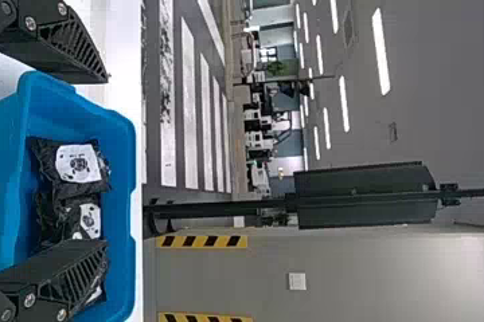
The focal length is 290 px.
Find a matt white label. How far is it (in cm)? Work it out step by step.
Pixel: (77, 157)
Endpoints: (55, 164), (97, 164)
Span in the image = 97 - 55 = 42 px
Actual span ≈ 5.9 cm
Distance = focal length · actual span / span in the image = 290 · 5.9 / 42 = 40.7 cm
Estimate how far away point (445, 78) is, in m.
2.815
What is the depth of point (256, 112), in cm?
917.6
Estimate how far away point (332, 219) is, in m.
1.659
